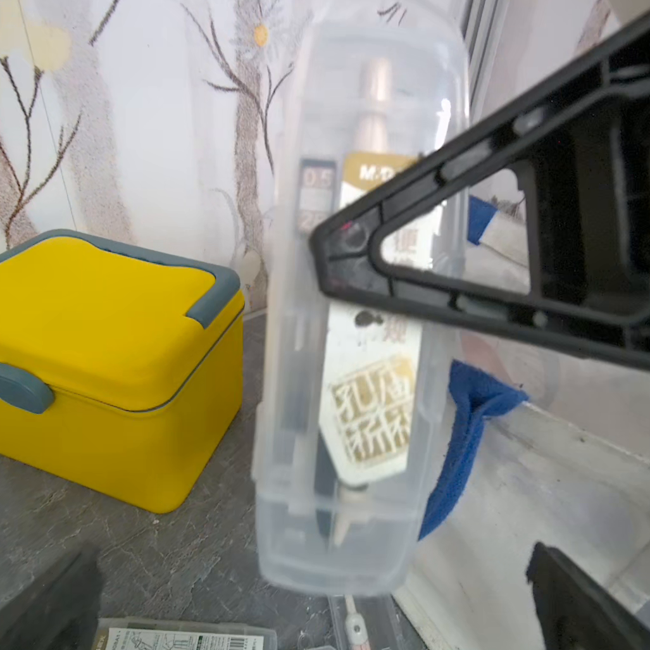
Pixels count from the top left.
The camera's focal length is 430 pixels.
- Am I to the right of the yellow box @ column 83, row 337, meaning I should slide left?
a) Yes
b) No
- a
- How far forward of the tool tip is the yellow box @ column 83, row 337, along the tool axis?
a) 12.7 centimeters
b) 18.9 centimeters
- b
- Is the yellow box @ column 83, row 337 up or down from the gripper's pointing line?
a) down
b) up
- a
